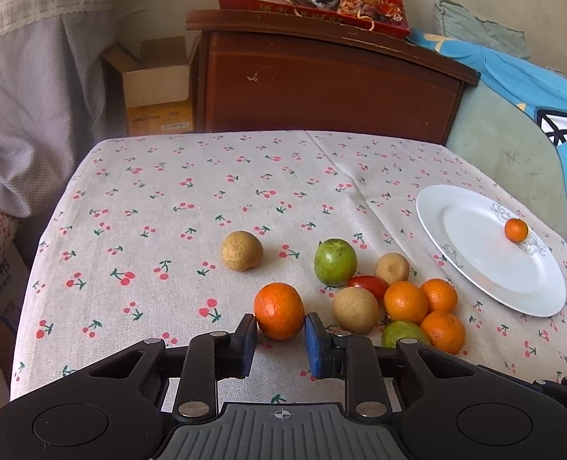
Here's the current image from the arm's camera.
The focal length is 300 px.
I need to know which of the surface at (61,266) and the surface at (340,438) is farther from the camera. surface at (61,266)
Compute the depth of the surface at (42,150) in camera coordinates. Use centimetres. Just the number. 34.3
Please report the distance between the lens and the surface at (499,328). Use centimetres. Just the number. 18.5
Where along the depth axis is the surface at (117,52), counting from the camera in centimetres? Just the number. 48.3
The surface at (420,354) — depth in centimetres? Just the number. 8.3
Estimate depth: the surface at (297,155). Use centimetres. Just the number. 35.4
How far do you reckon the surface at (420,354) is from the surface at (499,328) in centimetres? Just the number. 16.7
